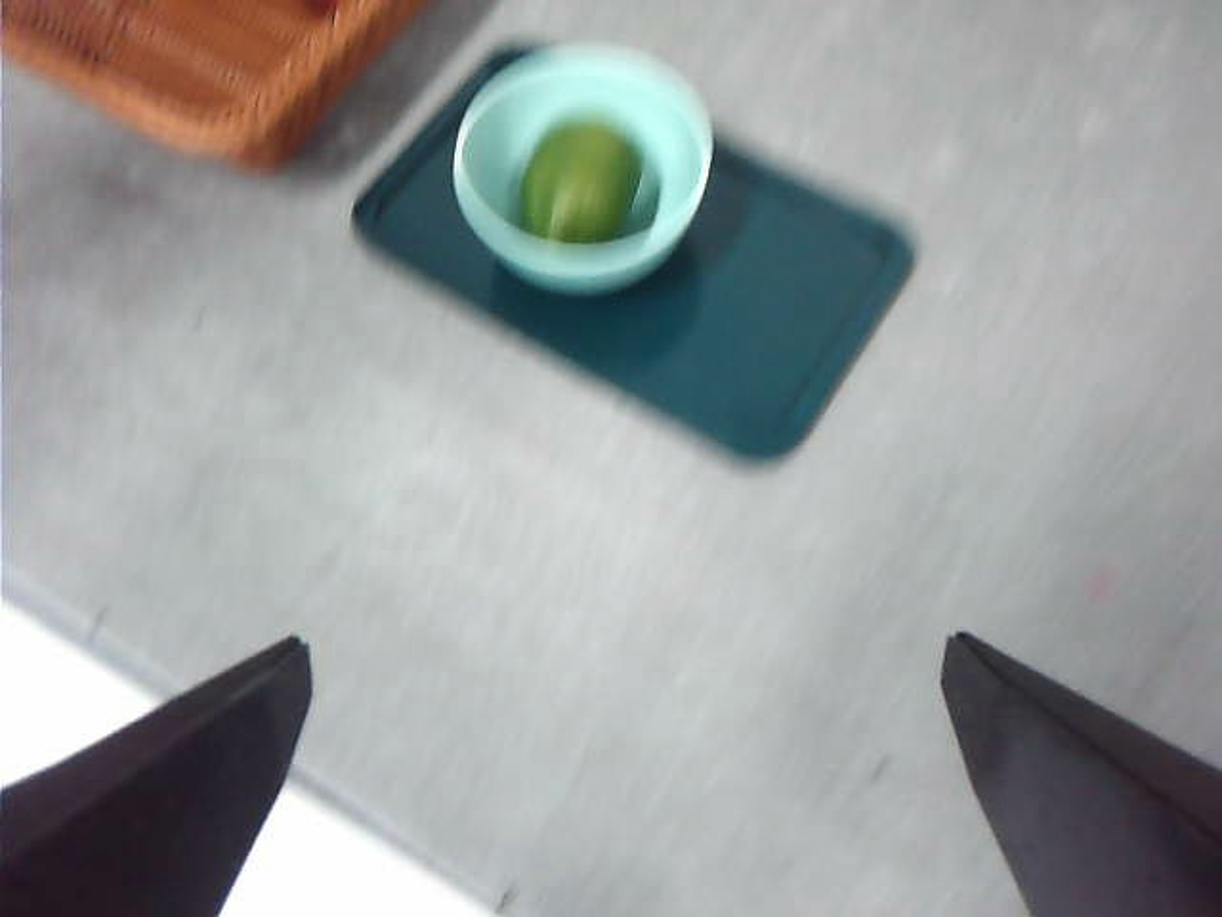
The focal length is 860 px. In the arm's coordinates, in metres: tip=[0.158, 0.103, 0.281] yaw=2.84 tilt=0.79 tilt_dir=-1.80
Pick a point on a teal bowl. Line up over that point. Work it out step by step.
Teal bowl: at (617, 86)
Spot straight below the gripper: (666, 781)
Gap right in the picture ~ -0.020 m
Gap up in the picture ~ 0.318 m
Picture right, in the arm's axes = (cos(yaw), sin(yaw)) = (cos(2.84), sin(2.84)) = (-0.955, 0.297)
Picture up, in the arm's axes = (-sin(yaw), cos(yaw)) = (-0.297, -0.955)
Move = gap right * picture right + gap up * picture up = -0.020 * (-0.955, 0.297) + 0.318 * (-0.297, -0.955) = (-0.075, -0.310) m
Target = tip + move = (0.158, 0.103) + (-0.075, -0.310) = (0.083, -0.207) m
Distance to move = sqrt((-0.075)**2 + (-0.310)**2) = 0.319 m
Lined up already (within 0.02 m)? 0.319 >= 0.02, so no
